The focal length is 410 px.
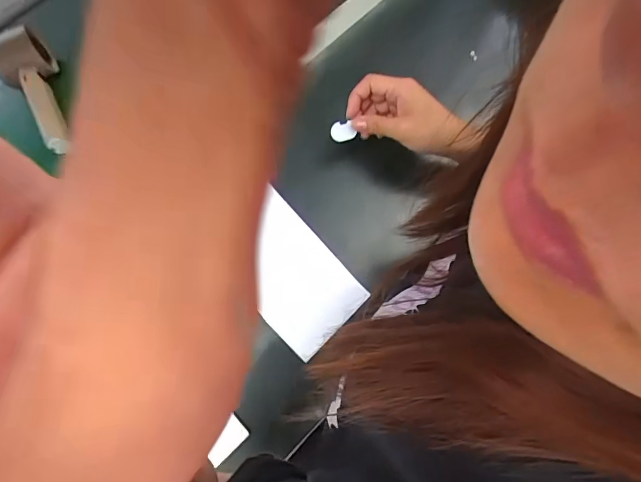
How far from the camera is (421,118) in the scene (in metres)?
0.405

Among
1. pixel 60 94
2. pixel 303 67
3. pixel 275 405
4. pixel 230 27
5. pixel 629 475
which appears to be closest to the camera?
pixel 629 475

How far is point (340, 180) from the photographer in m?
0.505

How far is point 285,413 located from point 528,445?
0.299 meters

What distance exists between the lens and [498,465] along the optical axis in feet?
0.506

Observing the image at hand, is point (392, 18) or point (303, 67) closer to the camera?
point (392, 18)

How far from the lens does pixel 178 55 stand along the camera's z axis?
1.762ft

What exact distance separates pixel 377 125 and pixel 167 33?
0.288 meters

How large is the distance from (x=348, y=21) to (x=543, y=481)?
0.590m

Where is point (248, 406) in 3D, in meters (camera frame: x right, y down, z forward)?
(-0.072, 0.166, 0.411)

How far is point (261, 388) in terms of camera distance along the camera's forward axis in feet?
1.367

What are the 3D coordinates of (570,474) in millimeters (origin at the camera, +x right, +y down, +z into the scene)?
(85, 80, 139)

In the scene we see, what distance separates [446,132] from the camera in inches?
16.02

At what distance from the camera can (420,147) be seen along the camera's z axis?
16.64 inches

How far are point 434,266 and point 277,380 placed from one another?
0.204m

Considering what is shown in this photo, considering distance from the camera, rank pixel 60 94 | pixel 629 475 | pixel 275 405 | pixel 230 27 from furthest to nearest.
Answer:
1. pixel 60 94
2. pixel 230 27
3. pixel 275 405
4. pixel 629 475

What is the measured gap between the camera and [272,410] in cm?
41.0

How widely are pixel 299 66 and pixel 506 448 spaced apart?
1.982ft

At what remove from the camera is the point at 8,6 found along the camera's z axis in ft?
1.791

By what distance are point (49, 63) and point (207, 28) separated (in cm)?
19.3

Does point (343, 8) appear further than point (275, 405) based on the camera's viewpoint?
Yes

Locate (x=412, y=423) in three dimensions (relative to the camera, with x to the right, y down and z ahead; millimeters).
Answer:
(42, 84, 187)

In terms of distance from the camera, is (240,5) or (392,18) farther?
(392,18)
